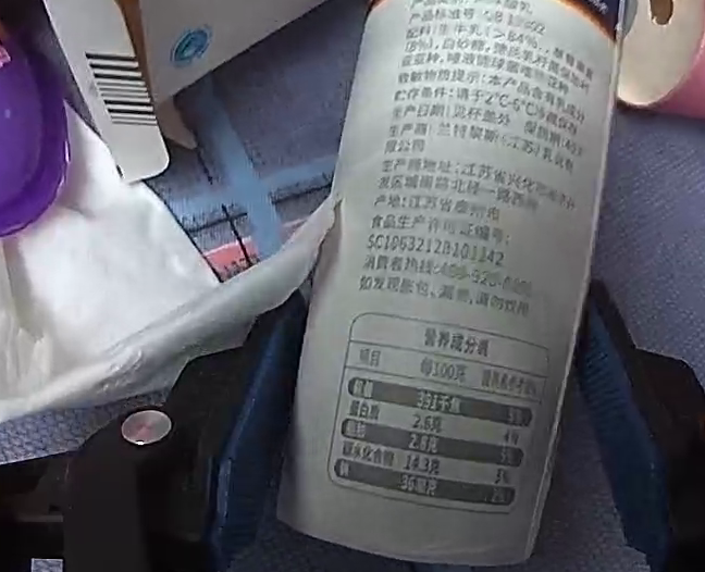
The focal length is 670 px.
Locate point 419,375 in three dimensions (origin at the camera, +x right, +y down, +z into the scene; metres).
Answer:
(0.009, 0.012, 0.090)

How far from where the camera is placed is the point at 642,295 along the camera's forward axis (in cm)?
14.9

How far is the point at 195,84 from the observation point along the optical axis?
0.136 meters

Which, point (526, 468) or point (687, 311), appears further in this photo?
point (687, 311)

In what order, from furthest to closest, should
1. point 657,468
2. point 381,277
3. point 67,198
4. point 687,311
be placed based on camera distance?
point 687,311 → point 67,198 → point 381,277 → point 657,468

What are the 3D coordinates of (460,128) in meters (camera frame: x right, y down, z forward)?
(0.016, -0.023, 0.095)

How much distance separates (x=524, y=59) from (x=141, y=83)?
60mm

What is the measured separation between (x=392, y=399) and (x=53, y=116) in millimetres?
82

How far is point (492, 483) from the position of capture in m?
0.089

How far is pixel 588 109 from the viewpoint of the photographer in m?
0.099

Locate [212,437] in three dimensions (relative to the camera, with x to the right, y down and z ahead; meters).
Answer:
(-0.017, 0.019, 0.081)

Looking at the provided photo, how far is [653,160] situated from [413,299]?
0.104 meters

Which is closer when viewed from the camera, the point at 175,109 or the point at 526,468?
the point at 526,468

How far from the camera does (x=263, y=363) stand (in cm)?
9.4

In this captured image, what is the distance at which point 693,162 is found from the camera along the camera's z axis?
0.164 meters

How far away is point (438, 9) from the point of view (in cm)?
10.0

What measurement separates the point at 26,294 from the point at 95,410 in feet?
0.079

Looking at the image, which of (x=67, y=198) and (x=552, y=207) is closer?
(x=552, y=207)

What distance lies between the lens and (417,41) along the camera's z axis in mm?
102

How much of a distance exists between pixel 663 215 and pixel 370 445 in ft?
0.356

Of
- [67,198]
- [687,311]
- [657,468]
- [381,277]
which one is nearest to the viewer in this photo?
[657,468]

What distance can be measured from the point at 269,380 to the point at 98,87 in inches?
2.04

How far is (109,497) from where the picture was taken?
0.231 ft
